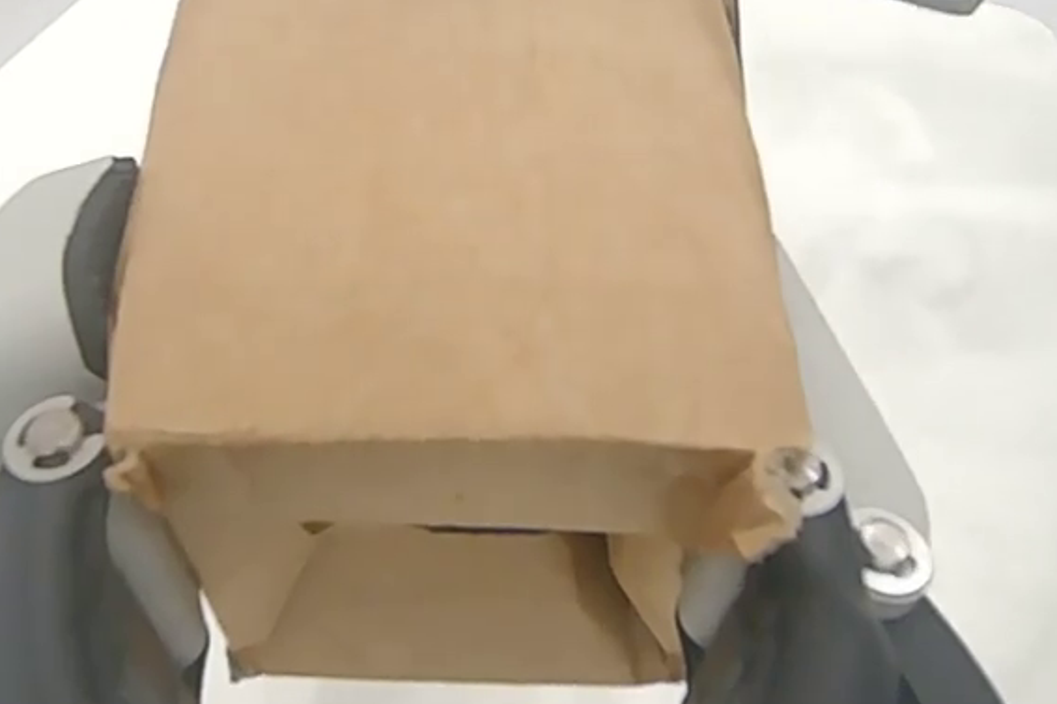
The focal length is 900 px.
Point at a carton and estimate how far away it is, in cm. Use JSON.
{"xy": [452, 350], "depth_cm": 8.7}
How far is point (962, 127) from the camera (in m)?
0.491
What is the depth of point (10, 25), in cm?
164.1
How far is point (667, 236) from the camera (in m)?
0.095
